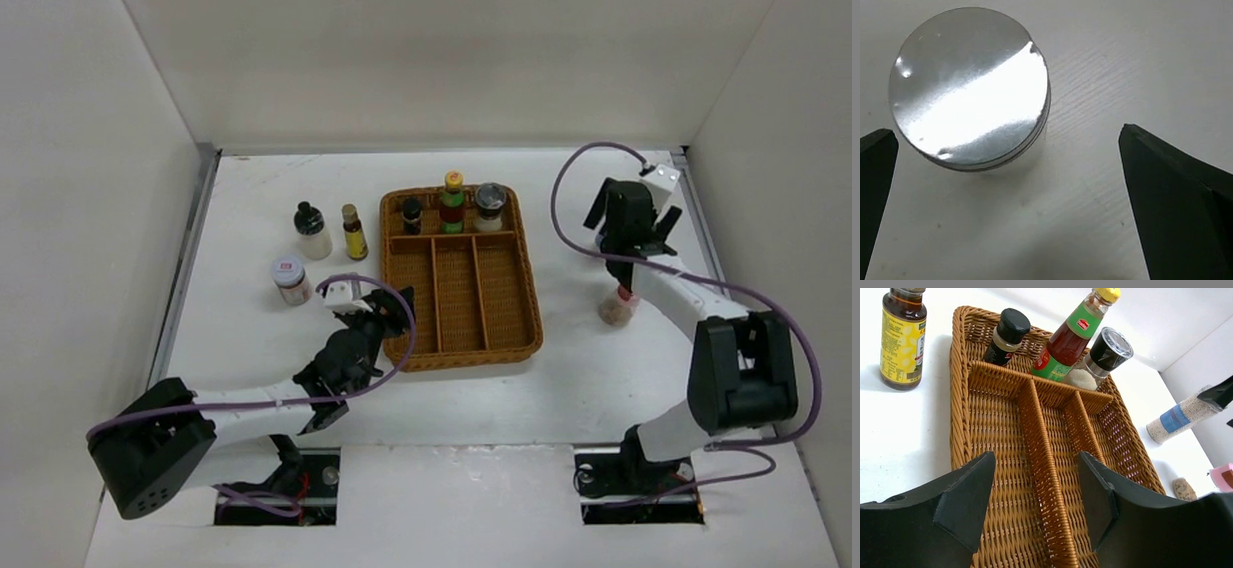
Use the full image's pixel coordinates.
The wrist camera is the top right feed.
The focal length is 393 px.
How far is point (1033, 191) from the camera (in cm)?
27.1
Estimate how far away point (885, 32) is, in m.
0.305
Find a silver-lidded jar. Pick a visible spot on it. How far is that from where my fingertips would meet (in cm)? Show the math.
Where the fingertips would meet: pixel (1007, 136), depth ≈ 14.9 cm
Silver-lidded jar: pixel (970, 87), depth ≈ 13.6 cm
Ahead = object depth - fingertip depth = 13.6 - 14.9 = -1.3 cm
Right of the fingertips ≈ -1.2 cm
Down from the fingertips ≈ -1.9 cm
Total distance = √(ahead² + right² + down²) = √((-1.3)² + (-1.2)² + (-1.9)²) = 2.6 cm
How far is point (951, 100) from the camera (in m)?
0.136
